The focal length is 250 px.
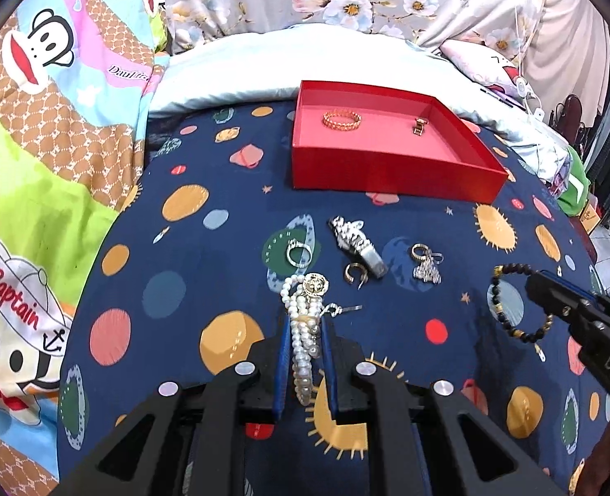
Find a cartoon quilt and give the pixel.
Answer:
(37, 171)

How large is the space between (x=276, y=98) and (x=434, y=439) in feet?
1.527

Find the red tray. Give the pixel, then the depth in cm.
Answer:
(387, 179), 23.1 cm

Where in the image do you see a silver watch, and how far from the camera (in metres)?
[356, 243], 0.190 metres

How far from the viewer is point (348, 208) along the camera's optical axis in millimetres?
233

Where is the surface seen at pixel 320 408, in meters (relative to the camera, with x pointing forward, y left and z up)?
(0.132, -0.010, -0.098)

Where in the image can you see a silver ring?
(297,250)

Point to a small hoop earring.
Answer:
(354, 272)

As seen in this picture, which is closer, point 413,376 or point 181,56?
point 413,376

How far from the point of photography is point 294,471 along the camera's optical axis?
0.347 ft

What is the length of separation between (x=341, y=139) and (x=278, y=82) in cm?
18.6

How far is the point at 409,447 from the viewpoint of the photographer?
0.141 ft

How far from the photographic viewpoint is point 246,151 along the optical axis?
29.3cm

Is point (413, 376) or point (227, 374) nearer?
point (227, 374)

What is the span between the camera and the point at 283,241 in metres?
0.209

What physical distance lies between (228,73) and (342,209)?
1.431 ft

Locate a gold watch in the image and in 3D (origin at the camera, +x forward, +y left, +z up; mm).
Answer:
[419,126], at (339, -181, 194)

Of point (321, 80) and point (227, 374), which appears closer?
point (227, 374)

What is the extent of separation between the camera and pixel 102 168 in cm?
27.5

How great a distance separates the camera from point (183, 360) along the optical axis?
14.5 cm

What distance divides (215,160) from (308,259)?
7.32 inches

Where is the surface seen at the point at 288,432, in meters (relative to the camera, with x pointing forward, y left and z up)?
(0.122, 0.010, -0.110)

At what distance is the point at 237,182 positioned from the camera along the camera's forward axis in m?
0.257
